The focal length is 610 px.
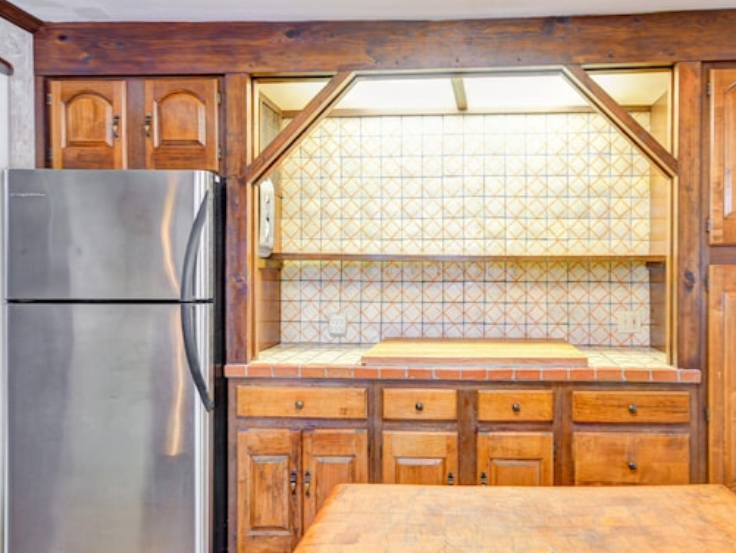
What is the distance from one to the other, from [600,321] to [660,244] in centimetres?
53

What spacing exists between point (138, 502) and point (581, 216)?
8.08ft

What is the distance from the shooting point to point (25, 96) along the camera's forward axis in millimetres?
2717

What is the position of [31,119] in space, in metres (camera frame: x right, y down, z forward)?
(-1.45, -0.68, 2.75)

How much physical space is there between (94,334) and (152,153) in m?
0.83

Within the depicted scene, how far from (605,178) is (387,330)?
1.41 m

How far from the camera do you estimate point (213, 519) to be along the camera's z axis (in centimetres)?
251

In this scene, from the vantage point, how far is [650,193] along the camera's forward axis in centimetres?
309

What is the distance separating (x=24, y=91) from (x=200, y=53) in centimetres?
76

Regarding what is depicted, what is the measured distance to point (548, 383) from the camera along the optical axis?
8.15ft

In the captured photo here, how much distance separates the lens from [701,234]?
8.07 feet

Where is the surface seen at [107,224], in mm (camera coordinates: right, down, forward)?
(-995, -199, 2415)

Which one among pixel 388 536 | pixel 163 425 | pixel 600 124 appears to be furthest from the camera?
pixel 600 124

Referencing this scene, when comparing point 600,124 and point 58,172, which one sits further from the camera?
point 600,124

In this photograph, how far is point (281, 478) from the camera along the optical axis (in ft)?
8.54

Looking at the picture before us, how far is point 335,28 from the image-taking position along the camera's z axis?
265 cm

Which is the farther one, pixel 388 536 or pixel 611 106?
pixel 611 106

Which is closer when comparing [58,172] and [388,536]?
[388,536]

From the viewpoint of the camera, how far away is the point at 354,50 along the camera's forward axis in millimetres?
2640

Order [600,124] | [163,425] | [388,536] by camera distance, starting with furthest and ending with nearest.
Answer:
[600,124], [163,425], [388,536]

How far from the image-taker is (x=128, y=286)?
241 cm

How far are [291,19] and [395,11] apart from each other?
0.46 metres

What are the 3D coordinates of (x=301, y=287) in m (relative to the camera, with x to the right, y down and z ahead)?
(-0.36, 0.06, 3.37)
